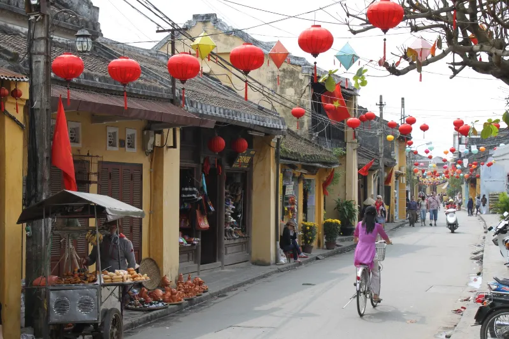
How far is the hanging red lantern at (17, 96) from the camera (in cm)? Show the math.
Edges: (11, 90), (18, 112)
Physical span ≈ 32.8 cm
Span in the image = √((18 − 11)² + (112 − 90)²) = 23 px
Focal length ≈ 630 px
Distance = focal length × physical span ÷ span in the image = 630 × 32.8 ÷ 23 = 898.4 cm
